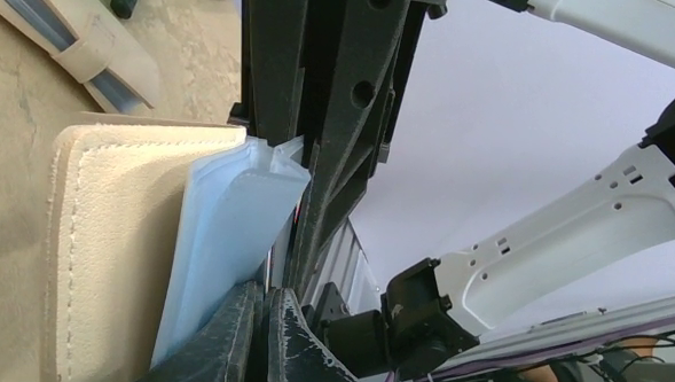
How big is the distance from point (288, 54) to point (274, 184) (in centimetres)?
6.7

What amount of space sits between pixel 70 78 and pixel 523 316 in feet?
2.351

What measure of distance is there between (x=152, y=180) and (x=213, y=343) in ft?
0.119

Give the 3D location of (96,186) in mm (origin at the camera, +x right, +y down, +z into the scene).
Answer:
(-46, -1, 90)

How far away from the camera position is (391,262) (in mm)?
800

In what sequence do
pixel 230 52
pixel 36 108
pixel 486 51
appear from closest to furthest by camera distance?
pixel 36 108
pixel 230 52
pixel 486 51

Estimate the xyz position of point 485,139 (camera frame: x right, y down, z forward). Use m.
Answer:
(0.202, -0.070, 0.707)

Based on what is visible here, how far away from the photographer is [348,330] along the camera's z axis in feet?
1.595

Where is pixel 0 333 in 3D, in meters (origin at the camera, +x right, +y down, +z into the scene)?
(-0.145, 0.061, 0.197)

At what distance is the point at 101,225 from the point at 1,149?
18.5 centimetres

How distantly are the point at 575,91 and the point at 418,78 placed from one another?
197mm

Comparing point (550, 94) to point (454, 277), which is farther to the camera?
point (550, 94)

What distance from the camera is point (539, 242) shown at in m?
0.407

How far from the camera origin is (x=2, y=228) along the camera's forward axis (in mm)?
215

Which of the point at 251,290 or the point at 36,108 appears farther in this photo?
the point at 36,108

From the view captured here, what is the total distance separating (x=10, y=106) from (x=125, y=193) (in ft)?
0.664

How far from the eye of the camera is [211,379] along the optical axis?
7.5 centimetres

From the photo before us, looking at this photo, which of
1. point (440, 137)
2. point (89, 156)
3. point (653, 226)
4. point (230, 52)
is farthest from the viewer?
point (440, 137)

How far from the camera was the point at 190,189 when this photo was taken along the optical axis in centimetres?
9.9

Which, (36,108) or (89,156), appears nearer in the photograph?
(89,156)

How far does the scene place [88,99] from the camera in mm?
305

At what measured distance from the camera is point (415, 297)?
0.455 m

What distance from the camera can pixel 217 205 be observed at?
11.0 centimetres
